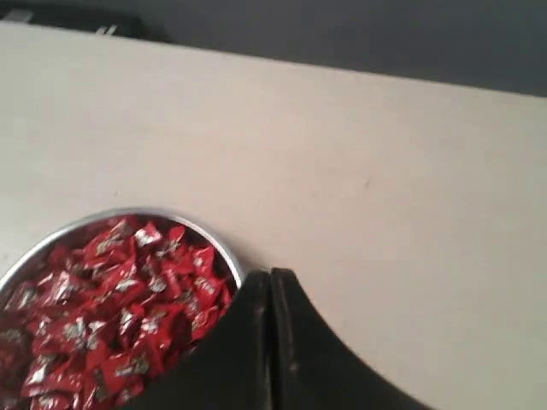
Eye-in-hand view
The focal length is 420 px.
Laterally, the steel bowl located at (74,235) lies away from the gripper tips by 18 cm left.
The approach depth from the fingertips to the steel bowl is about 26 cm.
